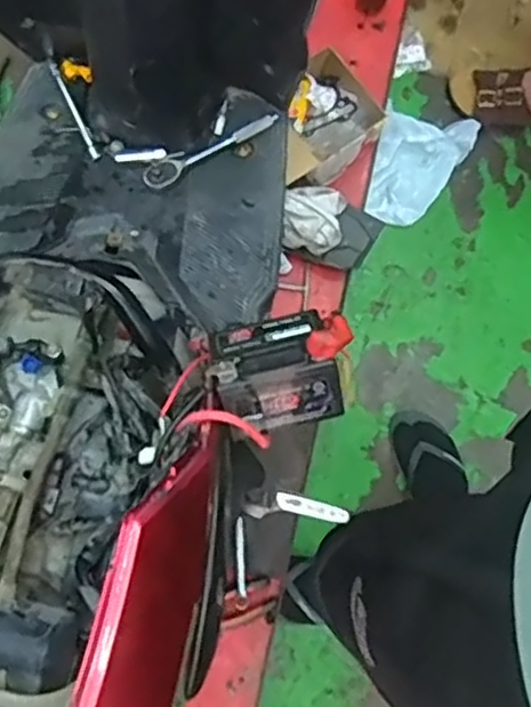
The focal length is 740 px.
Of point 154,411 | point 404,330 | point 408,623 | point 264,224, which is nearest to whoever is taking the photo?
point 408,623

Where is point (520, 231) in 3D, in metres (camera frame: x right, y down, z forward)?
(0.482, -0.232, 1.396)

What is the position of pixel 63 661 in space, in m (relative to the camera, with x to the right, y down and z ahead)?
(-0.164, 0.248, 0.619)

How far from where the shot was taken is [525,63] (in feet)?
4.643

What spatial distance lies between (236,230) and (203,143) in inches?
5.08

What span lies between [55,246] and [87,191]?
9.0cm

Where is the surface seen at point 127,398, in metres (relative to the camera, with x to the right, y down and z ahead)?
(-0.132, 0.042, 0.709)

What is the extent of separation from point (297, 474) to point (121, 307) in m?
0.537

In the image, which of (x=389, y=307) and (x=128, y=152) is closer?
(x=128, y=152)

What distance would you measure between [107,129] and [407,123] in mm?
606

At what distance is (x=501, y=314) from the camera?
4.456 feet

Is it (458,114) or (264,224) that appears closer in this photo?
(264,224)

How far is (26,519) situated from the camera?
26.40 inches

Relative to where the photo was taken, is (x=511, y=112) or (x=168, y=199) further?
(x=511, y=112)

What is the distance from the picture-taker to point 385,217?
136.3 cm

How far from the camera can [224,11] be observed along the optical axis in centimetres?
82.0

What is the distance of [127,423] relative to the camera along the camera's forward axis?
0.716 metres

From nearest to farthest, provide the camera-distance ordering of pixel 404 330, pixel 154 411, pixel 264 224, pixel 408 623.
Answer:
pixel 408 623 → pixel 154 411 → pixel 264 224 → pixel 404 330

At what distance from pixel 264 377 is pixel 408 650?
0.820ft

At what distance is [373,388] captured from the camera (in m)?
1.351

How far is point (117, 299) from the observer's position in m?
0.685

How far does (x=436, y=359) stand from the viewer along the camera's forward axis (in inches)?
52.30

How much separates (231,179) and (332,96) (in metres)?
0.328
